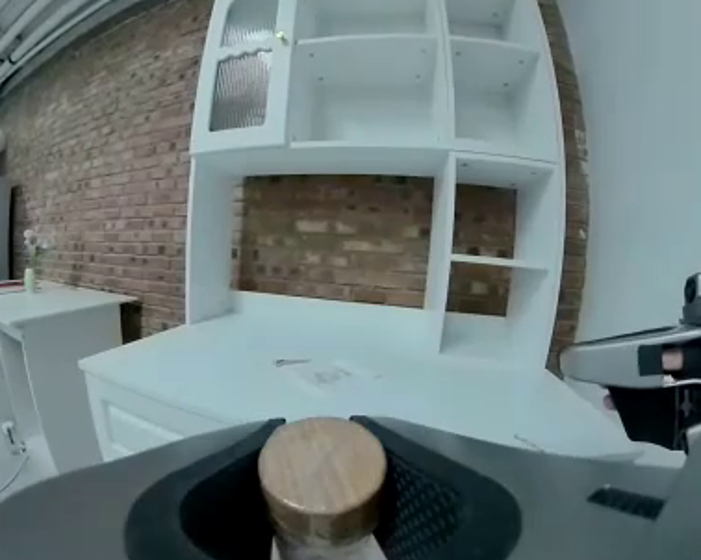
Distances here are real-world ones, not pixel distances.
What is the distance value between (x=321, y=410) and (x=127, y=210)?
4.396ft

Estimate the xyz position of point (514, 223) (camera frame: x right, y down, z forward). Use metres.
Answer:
(0.561, -0.192, 0.900)

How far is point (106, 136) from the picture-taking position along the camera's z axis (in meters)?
1.05

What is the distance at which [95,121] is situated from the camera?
3.428 feet

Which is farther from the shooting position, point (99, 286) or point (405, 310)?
point (99, 286)

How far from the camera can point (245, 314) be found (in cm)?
93.5

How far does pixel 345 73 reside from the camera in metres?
0.79

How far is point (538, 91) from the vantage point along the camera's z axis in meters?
0.64

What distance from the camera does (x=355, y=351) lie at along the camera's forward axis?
2.237 ft

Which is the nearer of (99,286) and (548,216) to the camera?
(548,216)

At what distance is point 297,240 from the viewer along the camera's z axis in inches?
39.22

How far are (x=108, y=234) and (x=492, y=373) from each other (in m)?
1.68

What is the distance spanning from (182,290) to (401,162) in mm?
997

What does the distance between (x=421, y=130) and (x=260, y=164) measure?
0.53 m

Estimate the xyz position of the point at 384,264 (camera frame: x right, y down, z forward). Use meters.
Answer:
(0.120, -0.055, 0.975)

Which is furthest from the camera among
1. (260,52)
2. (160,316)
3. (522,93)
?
(160,316)

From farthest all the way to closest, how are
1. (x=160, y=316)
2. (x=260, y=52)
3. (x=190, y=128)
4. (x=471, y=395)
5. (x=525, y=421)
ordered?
(x=160, y=316) → (x=190, y=128) → (x=260, y=52) → (x=471, y=395) → (x=525, y=421)

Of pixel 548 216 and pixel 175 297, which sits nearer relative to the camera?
pixel 548 216

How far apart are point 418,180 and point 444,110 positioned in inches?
12.69

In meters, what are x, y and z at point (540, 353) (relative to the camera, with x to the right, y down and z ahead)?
(0.480, 0.178, 0.637)

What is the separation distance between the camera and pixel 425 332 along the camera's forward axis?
0.89 meters

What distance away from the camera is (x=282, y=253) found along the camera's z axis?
1006 millimetres

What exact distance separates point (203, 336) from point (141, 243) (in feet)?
2.58
